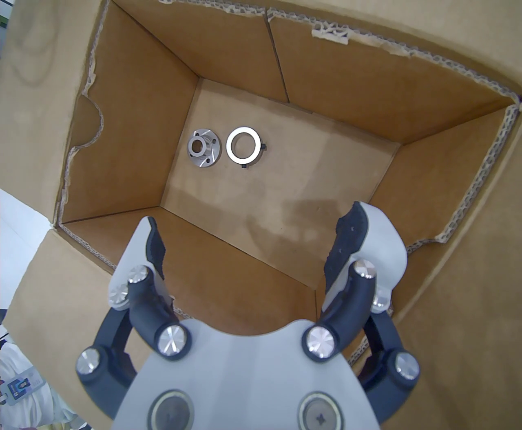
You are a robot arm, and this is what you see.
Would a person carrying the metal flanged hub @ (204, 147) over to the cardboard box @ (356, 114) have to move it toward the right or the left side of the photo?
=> right
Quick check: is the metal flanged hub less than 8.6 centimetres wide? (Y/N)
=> Y
